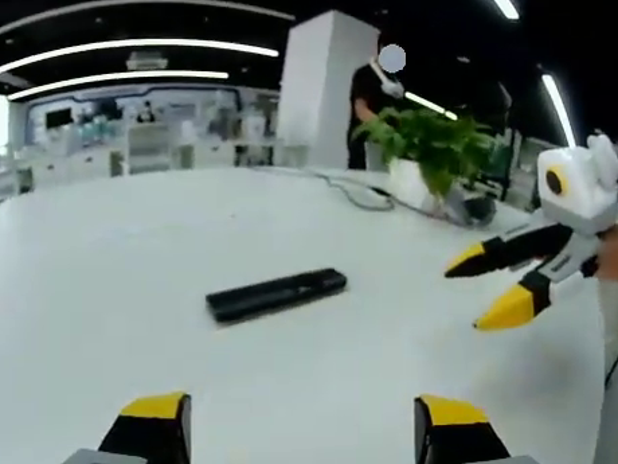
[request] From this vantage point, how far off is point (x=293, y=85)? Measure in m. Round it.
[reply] The camera is 3.1 m from point (x=293, y=85).
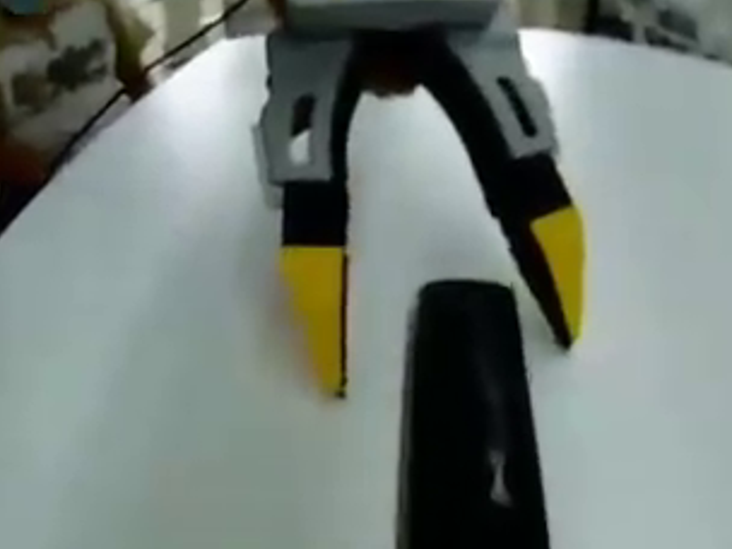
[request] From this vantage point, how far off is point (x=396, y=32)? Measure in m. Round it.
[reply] The camera is 0.2 m from point (x=396, y=32).
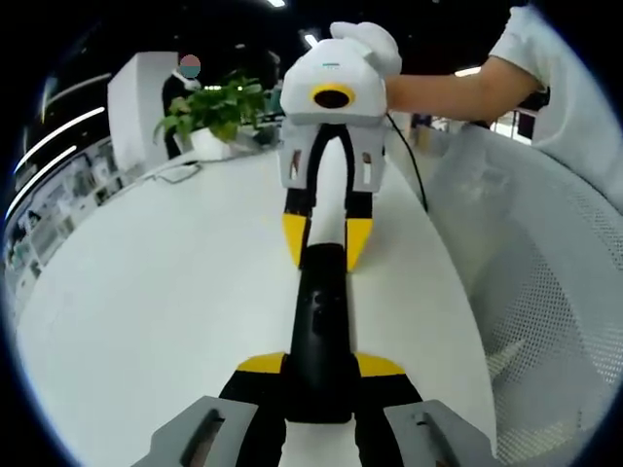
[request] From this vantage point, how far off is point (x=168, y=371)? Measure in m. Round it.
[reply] The camera is 0.1 m from point (x=168, y=371).
